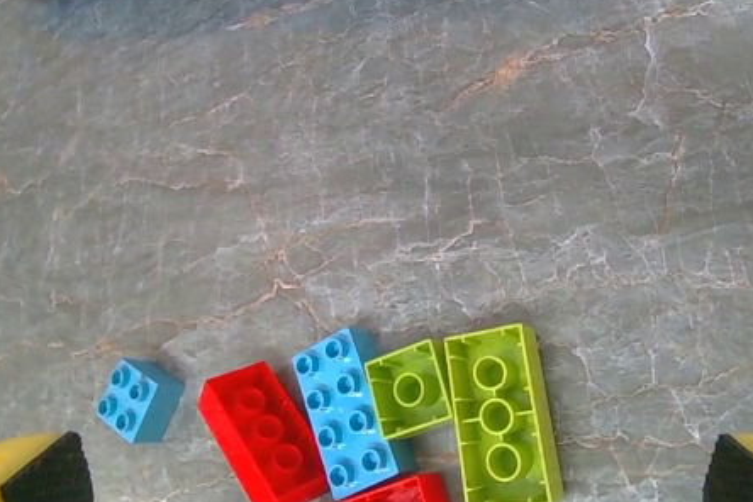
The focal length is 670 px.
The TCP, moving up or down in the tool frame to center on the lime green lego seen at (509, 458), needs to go 115 mm down.
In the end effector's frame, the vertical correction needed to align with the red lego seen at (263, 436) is 140 mm down.
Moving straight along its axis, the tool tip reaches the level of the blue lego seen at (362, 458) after 125 mm.
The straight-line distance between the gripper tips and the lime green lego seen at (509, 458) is 165 mm.
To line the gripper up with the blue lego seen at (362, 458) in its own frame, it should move 13 mm left and 129 mm down.
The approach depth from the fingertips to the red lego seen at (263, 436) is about 148 mm.
